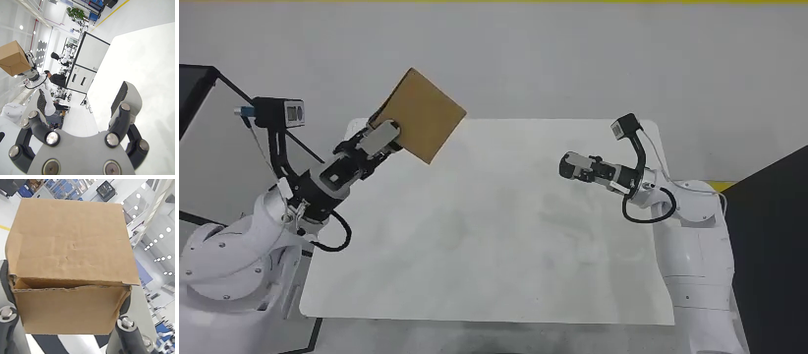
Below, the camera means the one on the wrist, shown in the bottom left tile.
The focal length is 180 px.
Determine the physical width of the carton at 73,244.
Options: 0.7 inches | 2.9 inches | 1.8 inches | 1.1 inches

2.9 inches

